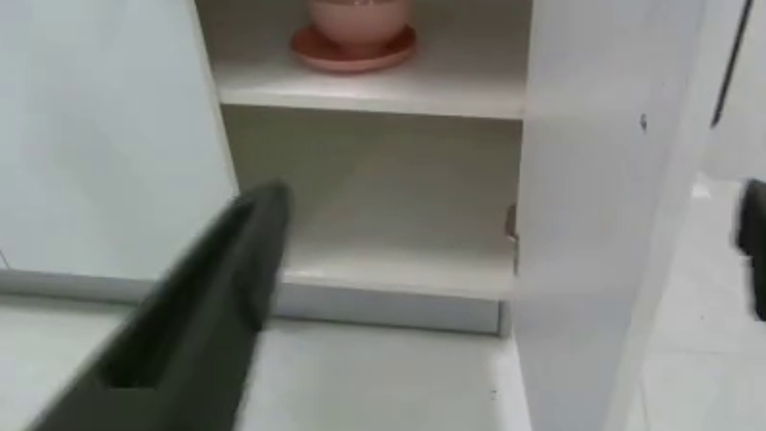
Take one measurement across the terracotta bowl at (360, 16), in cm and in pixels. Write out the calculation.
True size ≈ 12.2 cm
Opposite edges: (310, 16), (408, 16)
Apparent size = 408 - 310 = 98 px
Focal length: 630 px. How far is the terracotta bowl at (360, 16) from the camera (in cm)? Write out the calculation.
Distance from the camera = focal length × true size / apparent size = 630 × 12.2 / 98 = 78.4 cm
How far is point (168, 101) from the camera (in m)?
0.723
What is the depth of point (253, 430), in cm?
83.6
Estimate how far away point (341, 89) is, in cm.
74.4
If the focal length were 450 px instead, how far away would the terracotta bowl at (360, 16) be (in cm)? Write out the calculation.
Distance from the camera = focal length × true size / apparent size = 450 × 12.2 / 98 = 56.0 cm
